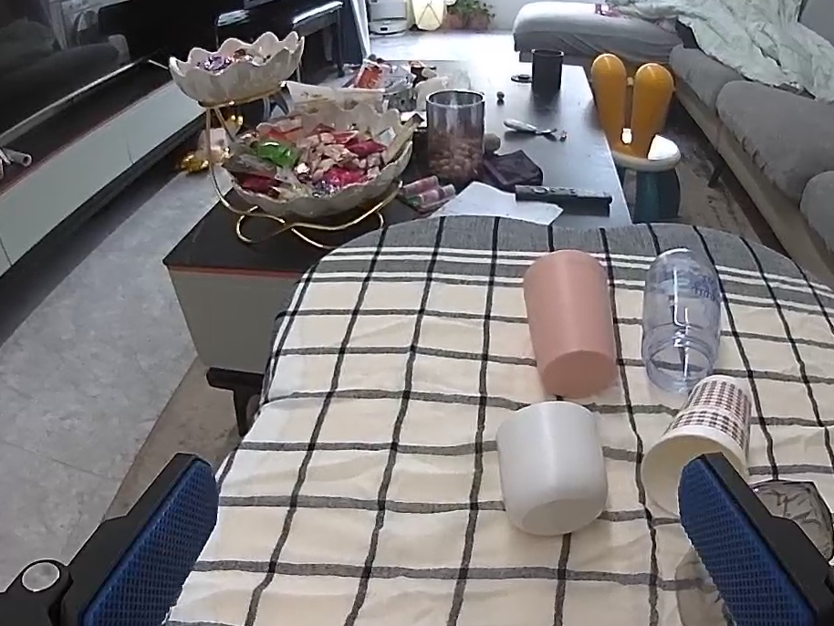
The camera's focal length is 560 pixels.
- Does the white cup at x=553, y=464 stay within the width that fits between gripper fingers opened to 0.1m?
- Yes.
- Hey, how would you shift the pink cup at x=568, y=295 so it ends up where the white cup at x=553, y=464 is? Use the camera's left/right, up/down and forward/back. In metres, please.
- 0.03m to the left, 0.10m down, 0.12m back.
